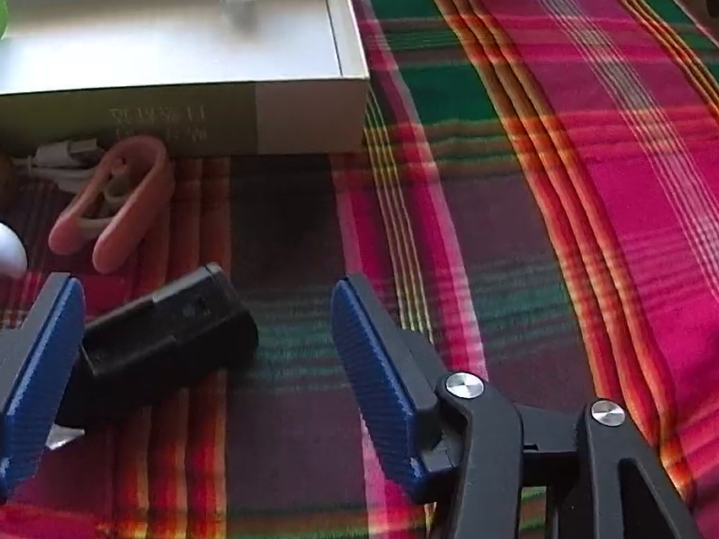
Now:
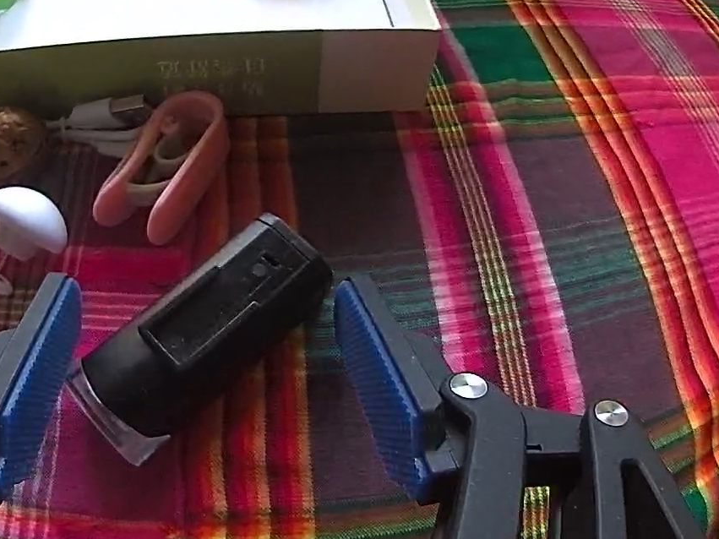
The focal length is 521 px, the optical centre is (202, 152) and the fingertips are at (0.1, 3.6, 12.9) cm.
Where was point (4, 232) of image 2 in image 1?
out of view
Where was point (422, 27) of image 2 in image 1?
[352, 76]
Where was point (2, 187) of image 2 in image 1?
out of view
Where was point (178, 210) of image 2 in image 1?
[122, 243]
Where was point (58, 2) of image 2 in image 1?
[37, 44]
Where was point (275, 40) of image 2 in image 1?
[213, 90]
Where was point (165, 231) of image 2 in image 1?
[109, 262]
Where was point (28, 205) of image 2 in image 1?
out of view
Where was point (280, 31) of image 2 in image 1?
[217, 83]
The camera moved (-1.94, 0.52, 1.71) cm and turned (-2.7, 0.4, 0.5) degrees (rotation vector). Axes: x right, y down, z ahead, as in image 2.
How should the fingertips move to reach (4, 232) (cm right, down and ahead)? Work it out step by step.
Same point in image 1: out of view, so can't triangulate
Depth: about 13.7 cm
Right of the camera: about -5.5 cm
Down from the camera: about 2.2 cm
Offset = (right, down, depth) - fingertips = (-5.5, 2.2, 13.7) - (0.1, 3.6, 12.9) = (-5.6, -1.4, 0.8) cm
Is that point where the fingertips would close? no
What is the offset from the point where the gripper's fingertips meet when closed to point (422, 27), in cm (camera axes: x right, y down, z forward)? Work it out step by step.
Same point in image 1: (352, 76)
Lens distortion: too large to triangulate
Depth: about 14.2 cm
Right of the camera: about 6.5 cm
Down from the camera: about -3.7 cm
Offset = (right, down, depth) - fingertips = (6.5, -3.7, 14.2) - (0.1, 3.6, 12.9) = (6.4, -7.3, 1.3) cm
Is that point where the fingertips would close? no
